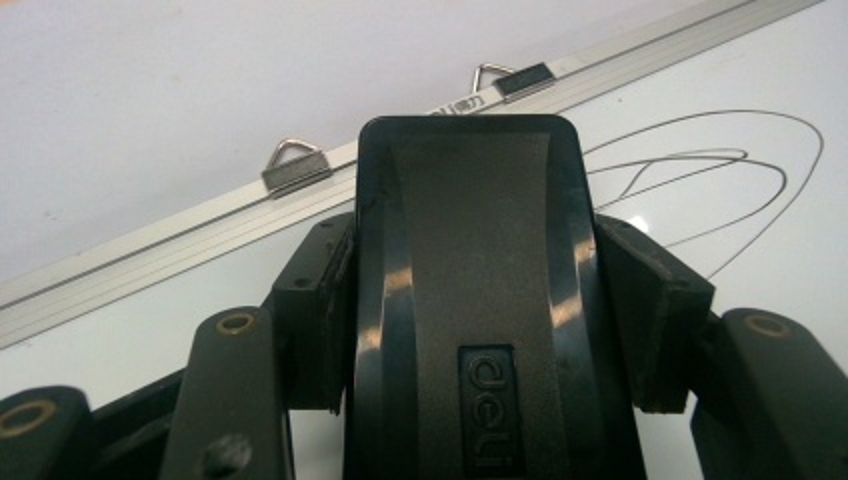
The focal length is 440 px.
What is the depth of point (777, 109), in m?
0.14
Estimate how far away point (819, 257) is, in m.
0.12
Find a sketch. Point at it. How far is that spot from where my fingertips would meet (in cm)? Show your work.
Where the fingertips would meet: at (462, 247), depth ≈ 11.2 cm
Sketch: at (703, 177), depth ≈ 12.9 cm
Forward = object depth - fingertip depth = 12.9 - 11.2 = 1.7 cm
Right of the fingertips ≈ 7.4 cm
Down from the fingertips ≈ -2.1 cm
Total distance = √(forward² + right² + down²) = √(1.7² + 7.4² + (-2.1)²) = 7.9 cm
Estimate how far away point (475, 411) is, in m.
0.07
